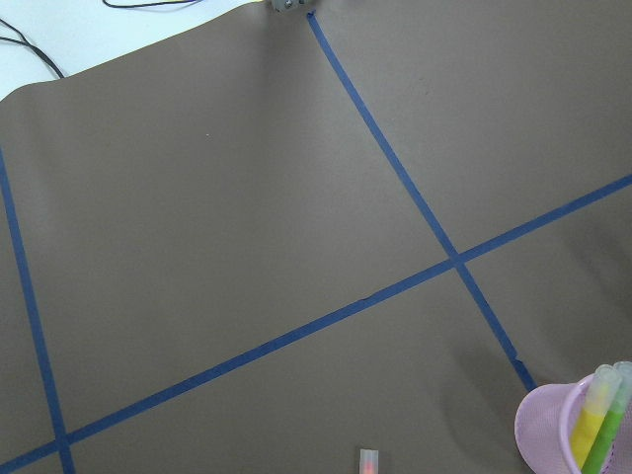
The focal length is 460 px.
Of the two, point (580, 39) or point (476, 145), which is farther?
point (580, 39)

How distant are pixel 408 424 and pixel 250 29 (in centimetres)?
48.0

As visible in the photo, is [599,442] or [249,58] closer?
[599,442]

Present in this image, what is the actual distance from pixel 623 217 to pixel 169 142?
1.587 ft

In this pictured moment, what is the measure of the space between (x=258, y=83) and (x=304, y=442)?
389 mm

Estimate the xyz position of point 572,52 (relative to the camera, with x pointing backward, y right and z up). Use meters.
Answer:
(-0.529, 0.297, 0.216)

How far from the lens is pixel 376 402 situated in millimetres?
409

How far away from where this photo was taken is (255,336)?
0.435 meters

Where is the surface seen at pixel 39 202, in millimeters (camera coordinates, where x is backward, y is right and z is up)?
(-497, -300, 39)

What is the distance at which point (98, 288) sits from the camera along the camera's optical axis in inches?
18.12

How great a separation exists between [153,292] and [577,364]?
403mm

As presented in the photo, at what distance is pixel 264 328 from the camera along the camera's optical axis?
0.437 meters

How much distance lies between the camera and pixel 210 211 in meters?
0.483

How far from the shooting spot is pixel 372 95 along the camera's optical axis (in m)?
0.523

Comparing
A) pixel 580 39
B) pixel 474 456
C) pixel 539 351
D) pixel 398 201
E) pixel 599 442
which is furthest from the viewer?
pixel 580 39

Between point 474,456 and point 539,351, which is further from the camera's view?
point 539,351

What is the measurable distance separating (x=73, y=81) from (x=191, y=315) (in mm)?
333

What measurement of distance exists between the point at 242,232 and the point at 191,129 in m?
0.142

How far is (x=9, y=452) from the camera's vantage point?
411mm

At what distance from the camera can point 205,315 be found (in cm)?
44.5

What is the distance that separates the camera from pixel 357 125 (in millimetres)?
509

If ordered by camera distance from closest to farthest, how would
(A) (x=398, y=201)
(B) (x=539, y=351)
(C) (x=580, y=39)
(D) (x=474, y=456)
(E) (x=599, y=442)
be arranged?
(E) (x=599, y=442) → (D) (x=474, y=456) → (B) (x=539, y=351) → (A) (x=398, y=201) → (C) (x=580, y=39)

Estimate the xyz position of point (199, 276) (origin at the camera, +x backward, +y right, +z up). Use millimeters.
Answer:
(-459, -116, -38)
